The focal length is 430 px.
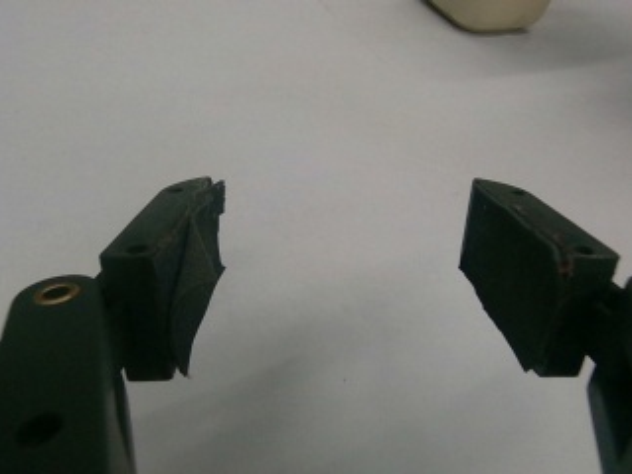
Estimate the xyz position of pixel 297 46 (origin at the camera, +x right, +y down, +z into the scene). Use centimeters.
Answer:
(-1.1, -11.4, 25.6)

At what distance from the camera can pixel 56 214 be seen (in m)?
0.151

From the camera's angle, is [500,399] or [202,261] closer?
[202,261]

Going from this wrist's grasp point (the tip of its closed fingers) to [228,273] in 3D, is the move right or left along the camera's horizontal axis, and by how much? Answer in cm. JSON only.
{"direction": "left", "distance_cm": 3.6}

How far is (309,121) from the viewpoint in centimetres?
21.1

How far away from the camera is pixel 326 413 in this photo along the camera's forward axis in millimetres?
123

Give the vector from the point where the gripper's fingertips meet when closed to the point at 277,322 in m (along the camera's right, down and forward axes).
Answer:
(-0.018, 0.032, 0.031)

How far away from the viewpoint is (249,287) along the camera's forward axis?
145 mm

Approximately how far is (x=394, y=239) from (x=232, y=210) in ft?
0.212

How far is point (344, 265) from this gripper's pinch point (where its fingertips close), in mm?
53

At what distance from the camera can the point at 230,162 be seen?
18.2 centimetres

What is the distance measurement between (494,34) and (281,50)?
17.5 cm

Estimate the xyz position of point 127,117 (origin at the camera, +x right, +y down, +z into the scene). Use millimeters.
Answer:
(-84, -53, 190)

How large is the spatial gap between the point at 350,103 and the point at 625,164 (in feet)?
0.513

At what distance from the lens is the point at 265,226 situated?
16.4 cm

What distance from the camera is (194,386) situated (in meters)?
0.122

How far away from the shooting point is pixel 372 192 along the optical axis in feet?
0.608

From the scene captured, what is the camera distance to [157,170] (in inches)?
6.79

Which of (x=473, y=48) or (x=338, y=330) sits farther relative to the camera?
(x=473, y=48)

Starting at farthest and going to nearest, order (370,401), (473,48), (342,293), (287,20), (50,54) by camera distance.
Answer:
(473,48) → (287,20) → (50,54) → (342,293) → (370,401)

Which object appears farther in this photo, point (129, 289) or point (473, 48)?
point (473, 48)

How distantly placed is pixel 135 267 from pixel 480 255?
75 mm

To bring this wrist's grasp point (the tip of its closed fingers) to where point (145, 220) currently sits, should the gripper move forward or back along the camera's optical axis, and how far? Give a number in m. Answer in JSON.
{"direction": "back", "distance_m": 0.021}

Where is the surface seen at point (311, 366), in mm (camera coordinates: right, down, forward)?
(-1, 40, 131)

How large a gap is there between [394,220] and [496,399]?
3.02 inches

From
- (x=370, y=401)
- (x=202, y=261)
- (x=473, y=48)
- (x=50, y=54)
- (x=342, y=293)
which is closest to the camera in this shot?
(x=202, y=261)
